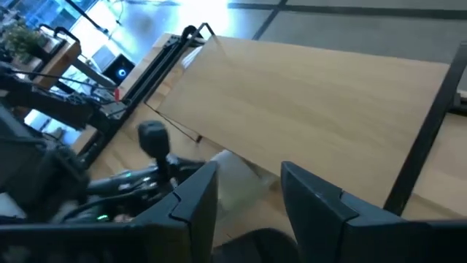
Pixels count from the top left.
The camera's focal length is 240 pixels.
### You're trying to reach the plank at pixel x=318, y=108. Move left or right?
Right

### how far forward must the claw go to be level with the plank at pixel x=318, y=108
~18.9cm

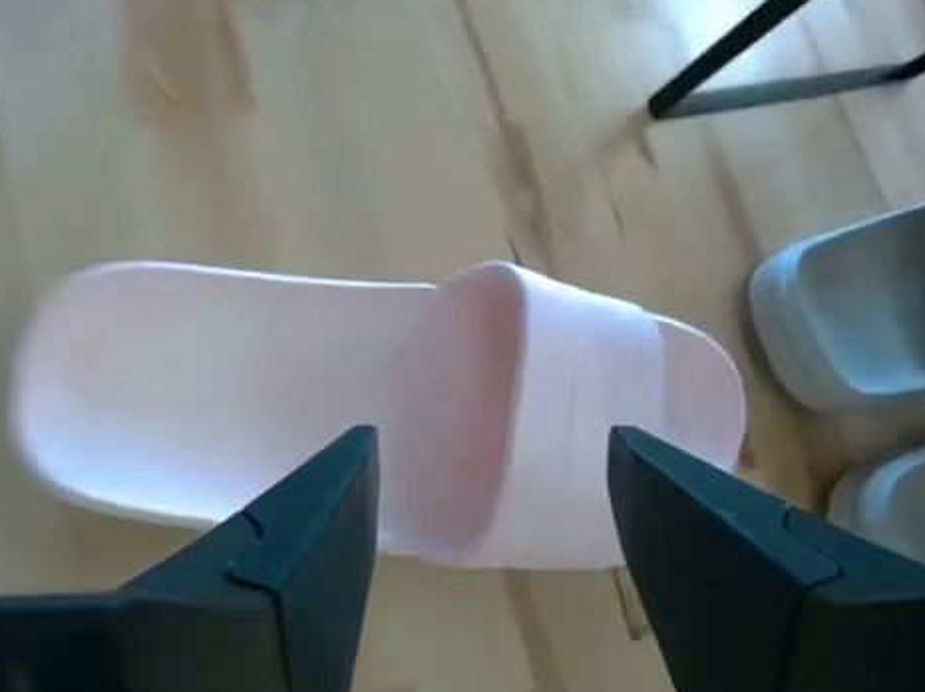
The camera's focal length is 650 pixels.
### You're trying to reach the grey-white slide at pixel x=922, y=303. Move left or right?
Right

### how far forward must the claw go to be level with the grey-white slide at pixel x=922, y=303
~21.1cm

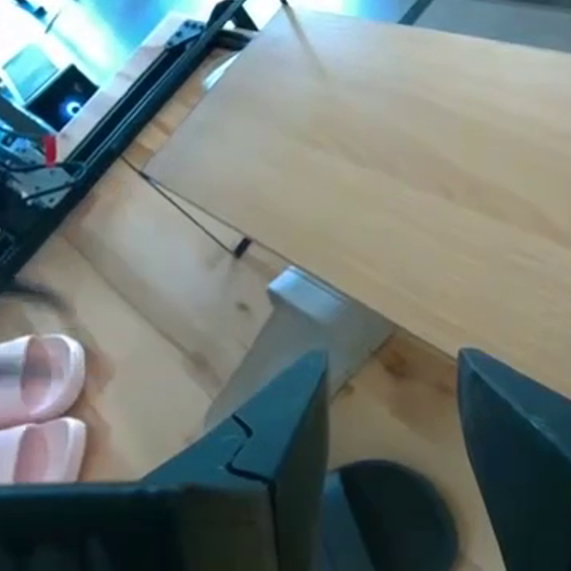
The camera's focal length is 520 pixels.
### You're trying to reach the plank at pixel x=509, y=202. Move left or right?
Right

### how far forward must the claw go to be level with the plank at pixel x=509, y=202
~17.1cm

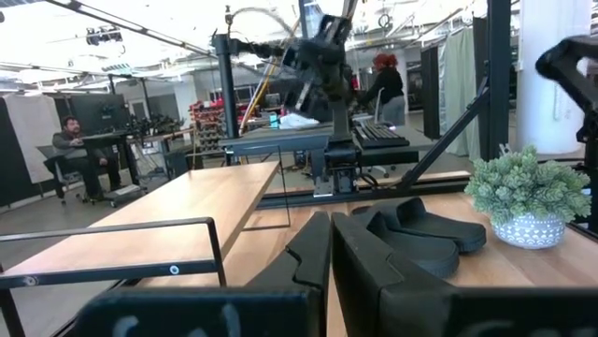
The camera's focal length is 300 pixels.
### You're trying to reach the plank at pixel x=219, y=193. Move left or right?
Left

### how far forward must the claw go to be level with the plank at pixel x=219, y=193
~27.2cm

